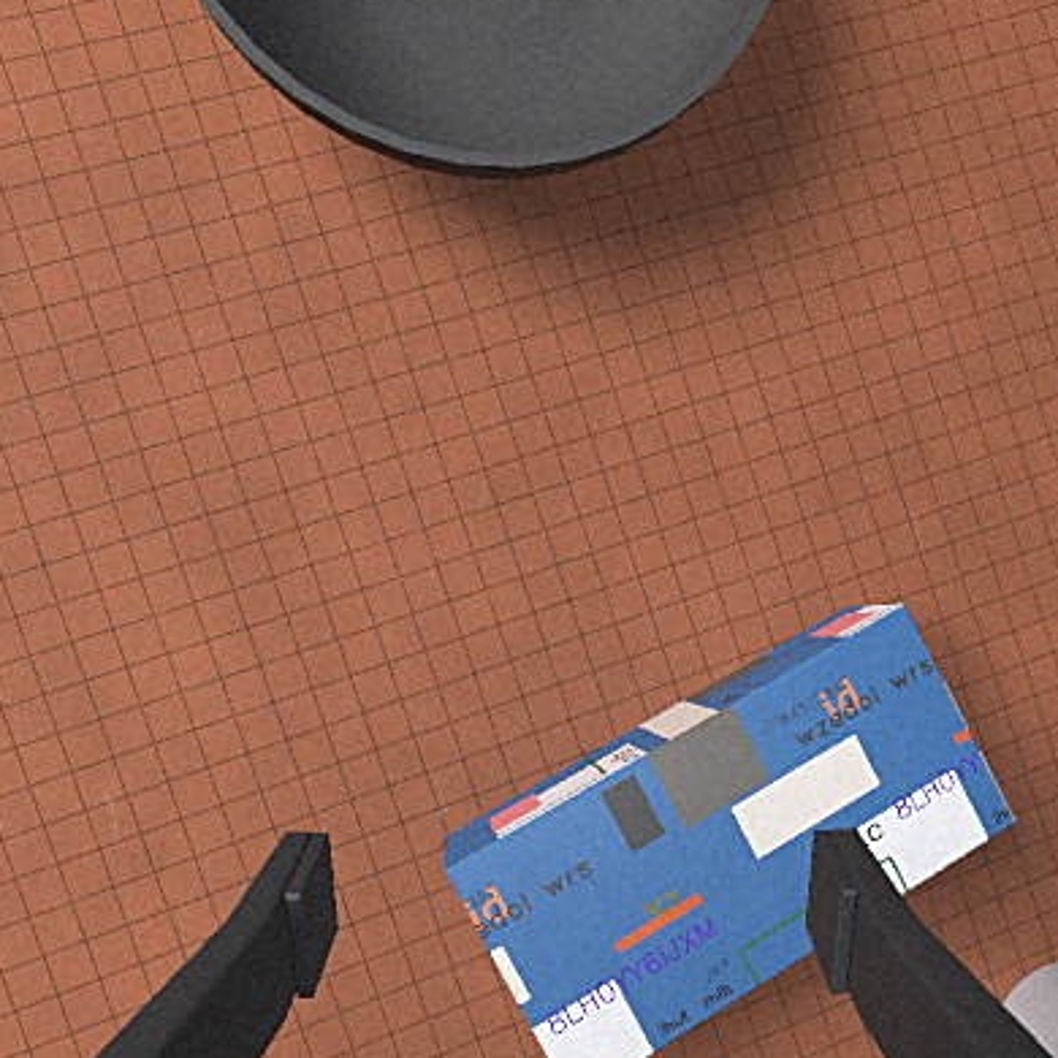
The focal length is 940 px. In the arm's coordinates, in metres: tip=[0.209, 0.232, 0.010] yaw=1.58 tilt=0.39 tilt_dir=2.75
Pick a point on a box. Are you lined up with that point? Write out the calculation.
Box: pixel (717, 839)
Where the gripper would land: (509, 775)
Error right in the picture ≈ 0.047 m
Error up in the picture ≈ -0.012 m
Picture right, in the arm's axes = (cos(yaw), sin(yaw)) = (cos(1.58), sin(1.58)) = (-0.009, 1.000)
Picture up, in the arm's axes = (-sin(yaw), cos(yaw)) = (-1.000, -0.009)
Move = error right × picture right + error up × picture up = 0.047 × (-0.009, 1.000) + (-0.012) × (-1.000, -0.009) = (0.012, 0.047) m
Goal = tip + move = (0.209, 0.232) + (0.012, 0.047) = (0.221, 0.279) m
Length of the move = √(0.012² + 0.047²) = 0.049 m
Lined up (within 0.02 m)? 0.049 ≥ 0.02, so no
